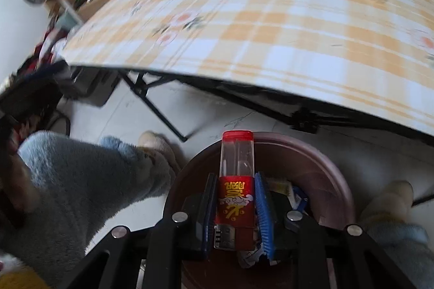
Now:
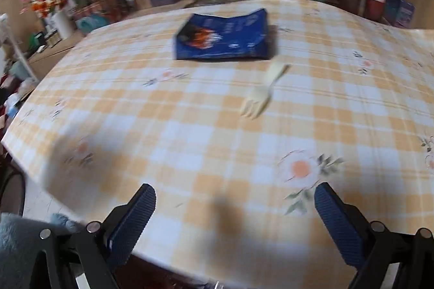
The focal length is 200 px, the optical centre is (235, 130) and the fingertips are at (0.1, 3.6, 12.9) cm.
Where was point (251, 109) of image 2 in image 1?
out of view
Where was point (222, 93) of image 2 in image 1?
out of view
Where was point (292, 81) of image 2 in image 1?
out of view
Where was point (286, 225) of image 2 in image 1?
[433, 77]
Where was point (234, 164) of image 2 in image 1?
[378, 25]
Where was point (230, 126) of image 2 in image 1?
[361, 2]
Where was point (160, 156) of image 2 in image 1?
[300, 11]
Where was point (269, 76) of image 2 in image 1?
out of view
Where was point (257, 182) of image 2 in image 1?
[401, 40]
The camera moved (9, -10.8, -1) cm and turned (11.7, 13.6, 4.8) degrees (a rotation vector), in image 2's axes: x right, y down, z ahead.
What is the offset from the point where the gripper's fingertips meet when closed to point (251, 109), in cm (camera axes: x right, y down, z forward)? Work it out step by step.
In image 1: out of view, so can't triangulate
Depth by eye: about 22.4 cm
Right of the camera = (x - centre x) * depth / focal length = (251 - 235) * 22.4 / 200 = 1.8 cm
Down from the camera = (y - centre y) * depth / focal length = (109 - 130) * 22.4 / 200 = -2.4 cm
From the fingertips = (right, down, depth) - fingertips = (1.8, -2.4, 22.4) - (0.1, 3.6, 12.9) = (1.7, -6.0, 9.5) cm
Between the fingers? no
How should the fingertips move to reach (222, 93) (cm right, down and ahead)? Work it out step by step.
In image 1: out of view, so can't triangulate
Depth by eye: about 24.4 cm
Right of the camera = (x - centre x) * depth / focal length = (222 - 235) * 24.4 / 200 = -1.6 cm
Down from the camera = (y - centre y) * depth / focal length = (93 - 130) * 24.4 / 200 = -4.5 cm
From the fingertips = (right, down, depth) - fingertips = (-1.6, -4.5, 24.4) - (0.1, 3.6, 12.9) = (-1.7, -8.1, 11.5) cm
Between the fingers? no
